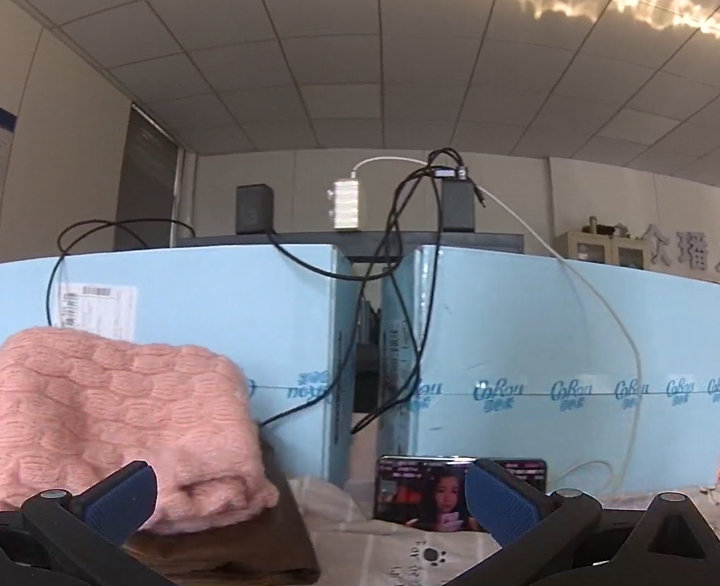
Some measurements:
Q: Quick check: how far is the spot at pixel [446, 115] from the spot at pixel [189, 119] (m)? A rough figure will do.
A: 2.1
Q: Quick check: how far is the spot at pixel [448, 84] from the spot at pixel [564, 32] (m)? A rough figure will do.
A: 1.0
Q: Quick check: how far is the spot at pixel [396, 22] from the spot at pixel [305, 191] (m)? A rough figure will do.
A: 2.1
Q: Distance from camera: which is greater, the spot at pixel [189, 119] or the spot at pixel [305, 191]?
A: spot at pixel [305, 191]
